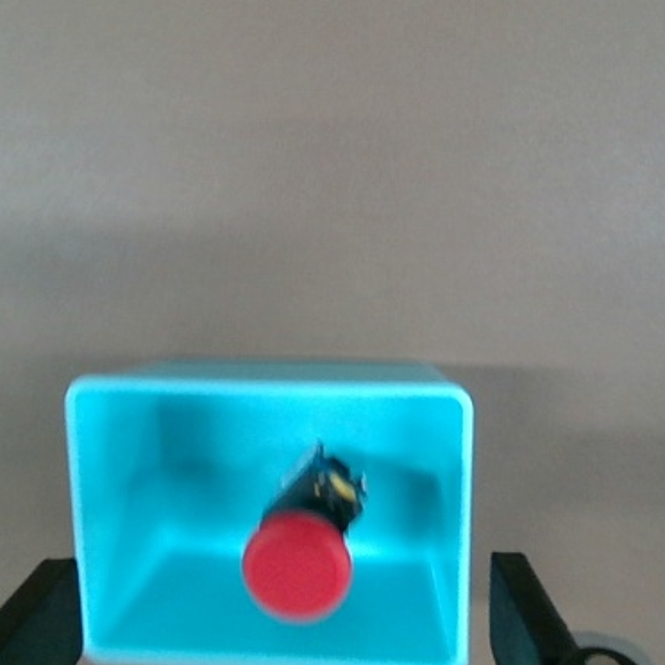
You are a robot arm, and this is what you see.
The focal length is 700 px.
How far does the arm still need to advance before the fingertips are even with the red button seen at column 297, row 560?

Along the tool axis, the red button seen at column 297, row 560 sits beyond the tool tip by 2.8 in.

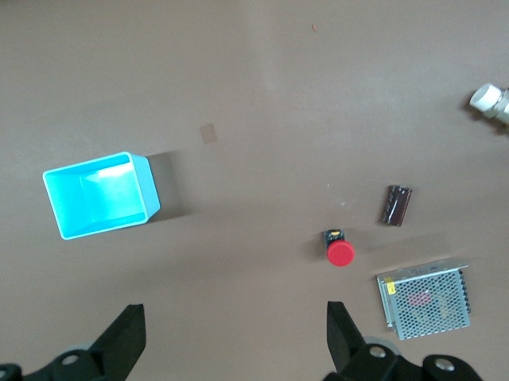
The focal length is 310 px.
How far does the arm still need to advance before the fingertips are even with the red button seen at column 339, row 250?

Along the tool axis, the red button seen at column 339, row 250 sits beyond the tool tip by 10.6 in.

